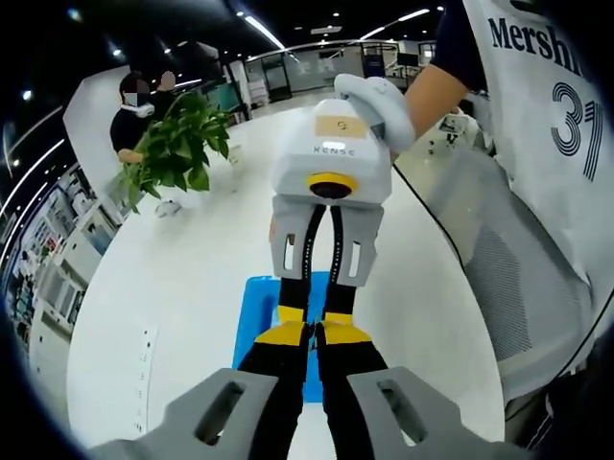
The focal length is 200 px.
**how much farther is the surface at <199, 244> compared to the surface at <282, 186>
Report lengths in mm.**
329

**Estimate the real-world distance between the surface at <385, 227> and the surface at <234, 313>. Report lengths in mm.**
316

**Which is closest to the camera between the surface at <393, 310> and the surface at <234, 313>?**
surface at <393, 310>

